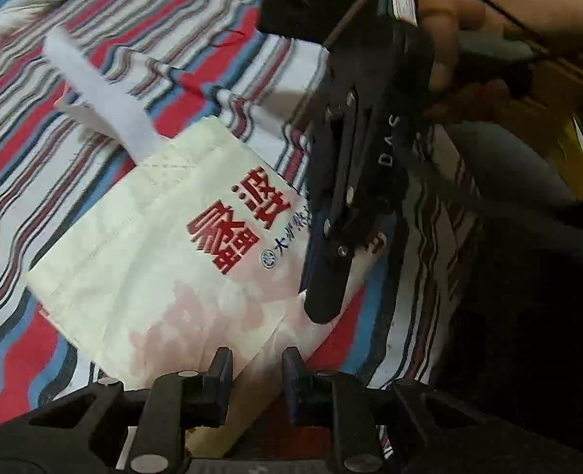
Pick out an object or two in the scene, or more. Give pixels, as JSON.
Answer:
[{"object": "cream shopping bag", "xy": [162, 256]}]

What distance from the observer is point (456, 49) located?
13.1 cm

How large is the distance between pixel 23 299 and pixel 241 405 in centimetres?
15.5

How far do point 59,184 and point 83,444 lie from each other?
0.243 metres

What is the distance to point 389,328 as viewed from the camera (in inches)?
7.49

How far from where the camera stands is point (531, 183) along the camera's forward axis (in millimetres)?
273

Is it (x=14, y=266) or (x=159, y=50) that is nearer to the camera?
(x=14, y=266)

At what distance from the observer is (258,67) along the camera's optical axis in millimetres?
317

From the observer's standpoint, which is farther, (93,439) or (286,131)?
(286,131)

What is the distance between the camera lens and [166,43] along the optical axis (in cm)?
35.9

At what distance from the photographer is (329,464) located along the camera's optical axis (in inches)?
2.28

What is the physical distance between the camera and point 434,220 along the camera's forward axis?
0.250 metres

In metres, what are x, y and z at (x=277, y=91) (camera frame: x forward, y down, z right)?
(0.297, -0.125, -0.010)

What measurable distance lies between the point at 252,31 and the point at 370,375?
36.1 cm

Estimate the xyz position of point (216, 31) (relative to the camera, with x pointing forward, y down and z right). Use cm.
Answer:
(36.6, -23.8, -8.0)

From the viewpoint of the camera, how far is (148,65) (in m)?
0.315

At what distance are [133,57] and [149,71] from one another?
0.125 ft
